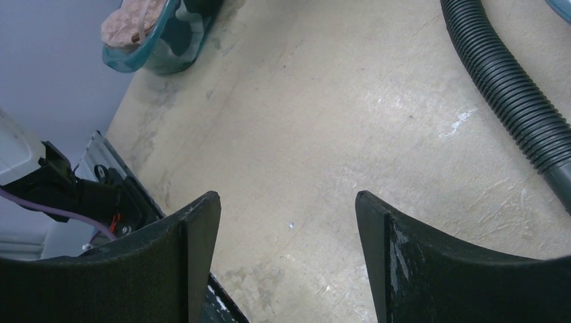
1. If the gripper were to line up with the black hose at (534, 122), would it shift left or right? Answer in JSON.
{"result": "right"}
